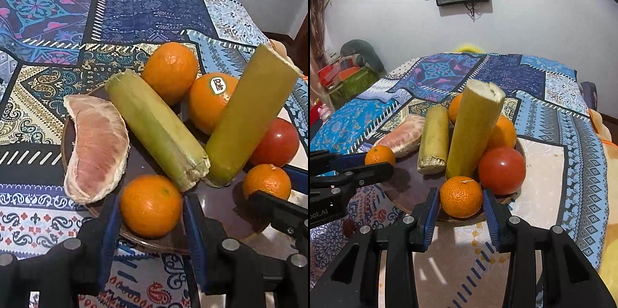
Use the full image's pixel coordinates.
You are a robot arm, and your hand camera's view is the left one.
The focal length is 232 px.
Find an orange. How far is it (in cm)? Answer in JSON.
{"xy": [151, 206], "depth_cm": 11.4}
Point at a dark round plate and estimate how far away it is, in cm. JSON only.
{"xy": [222, 204], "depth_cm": 17.1}
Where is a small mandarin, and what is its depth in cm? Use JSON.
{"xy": [266, 182], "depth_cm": 14.3}
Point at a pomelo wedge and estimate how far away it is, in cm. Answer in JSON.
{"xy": [95, 149], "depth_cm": 14.8}
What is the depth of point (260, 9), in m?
1.453
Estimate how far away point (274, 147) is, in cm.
16.6
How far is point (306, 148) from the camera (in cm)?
23.1
